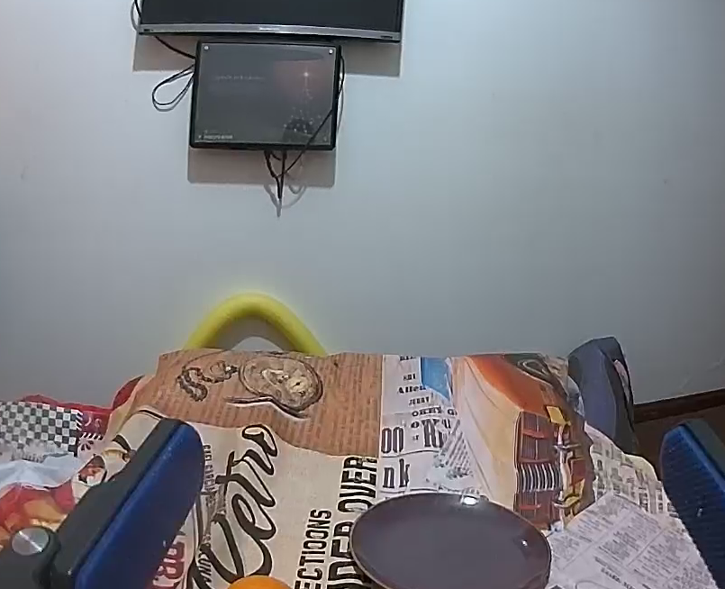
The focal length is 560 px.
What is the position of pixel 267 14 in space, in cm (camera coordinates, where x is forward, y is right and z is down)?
(132.3, -27.0, -73.3)

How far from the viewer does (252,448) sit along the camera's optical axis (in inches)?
25.10

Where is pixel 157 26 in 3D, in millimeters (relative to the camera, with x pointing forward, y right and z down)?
(1282, -569, -697)

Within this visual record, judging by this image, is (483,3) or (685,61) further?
(685,61)

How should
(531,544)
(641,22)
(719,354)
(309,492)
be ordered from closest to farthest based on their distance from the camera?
(531,544), (309,492), (641,22), (719,354)

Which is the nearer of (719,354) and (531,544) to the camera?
(531,544)

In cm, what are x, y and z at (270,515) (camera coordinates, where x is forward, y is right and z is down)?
(55.5, -10.3, 23.6)

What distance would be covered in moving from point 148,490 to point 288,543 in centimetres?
46.6

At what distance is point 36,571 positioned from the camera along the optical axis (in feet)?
0.22

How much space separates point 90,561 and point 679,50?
6.935 feet

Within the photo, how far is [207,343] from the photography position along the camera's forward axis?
5.058 feet

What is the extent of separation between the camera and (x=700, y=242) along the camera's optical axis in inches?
70.35

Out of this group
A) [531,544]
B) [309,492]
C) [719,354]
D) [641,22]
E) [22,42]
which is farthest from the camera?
[719,354]

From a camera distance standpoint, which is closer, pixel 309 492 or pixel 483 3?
pixel 309 492

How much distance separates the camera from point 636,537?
0.50 metres

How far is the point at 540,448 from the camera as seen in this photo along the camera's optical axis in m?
0.69

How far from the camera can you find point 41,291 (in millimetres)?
1450

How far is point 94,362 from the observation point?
1526mm

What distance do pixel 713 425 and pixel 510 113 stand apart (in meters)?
1.47

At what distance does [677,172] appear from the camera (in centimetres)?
170.1

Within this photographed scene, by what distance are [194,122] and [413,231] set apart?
694mm

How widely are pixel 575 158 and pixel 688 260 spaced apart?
0.64 meters

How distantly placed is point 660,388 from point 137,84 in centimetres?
210.1
